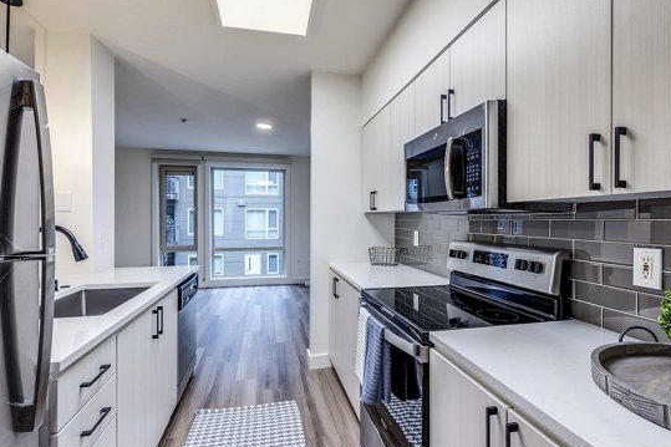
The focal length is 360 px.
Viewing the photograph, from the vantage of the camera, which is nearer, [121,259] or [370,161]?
[370,161]

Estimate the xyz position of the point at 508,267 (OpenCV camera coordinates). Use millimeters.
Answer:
(742, 187, 1517)

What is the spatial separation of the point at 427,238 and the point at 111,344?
6.25 feet

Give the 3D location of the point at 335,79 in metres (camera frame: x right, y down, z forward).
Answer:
(0.00, -1.21, 3.01)

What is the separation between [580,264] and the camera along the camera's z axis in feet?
4.17

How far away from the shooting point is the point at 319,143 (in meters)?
2.96

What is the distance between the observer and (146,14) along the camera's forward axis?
7.14 ft

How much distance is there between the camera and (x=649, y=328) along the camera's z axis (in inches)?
40.3

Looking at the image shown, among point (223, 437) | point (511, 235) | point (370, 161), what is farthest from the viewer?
point (370, 161)

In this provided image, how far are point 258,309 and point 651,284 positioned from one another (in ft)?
14.8

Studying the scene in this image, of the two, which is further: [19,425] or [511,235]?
[511,235]

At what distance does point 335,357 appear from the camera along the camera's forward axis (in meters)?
2.72

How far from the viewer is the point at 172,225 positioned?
650cm

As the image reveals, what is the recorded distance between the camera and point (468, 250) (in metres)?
1.83

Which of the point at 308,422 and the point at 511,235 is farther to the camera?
the point at 308,422

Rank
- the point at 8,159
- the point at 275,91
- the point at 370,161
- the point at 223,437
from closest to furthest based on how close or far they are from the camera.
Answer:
the point at 8,159 < the point at 223,437 < the point at 370,161 < the point at 275,91

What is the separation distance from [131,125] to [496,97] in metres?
4.81

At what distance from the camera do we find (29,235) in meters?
0.86

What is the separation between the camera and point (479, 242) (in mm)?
1814

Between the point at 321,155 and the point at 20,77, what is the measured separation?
2248mm

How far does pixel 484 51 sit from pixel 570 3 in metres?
0.40

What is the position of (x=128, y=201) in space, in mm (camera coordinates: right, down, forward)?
(-3566, -388, 6252)

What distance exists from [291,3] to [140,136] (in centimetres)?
400
